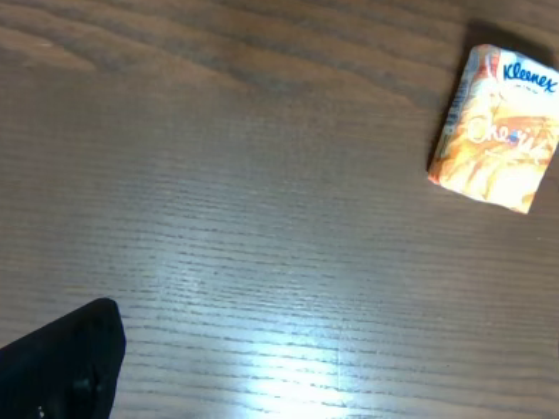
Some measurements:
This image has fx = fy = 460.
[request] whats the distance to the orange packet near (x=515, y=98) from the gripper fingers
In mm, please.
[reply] 170 mm away.
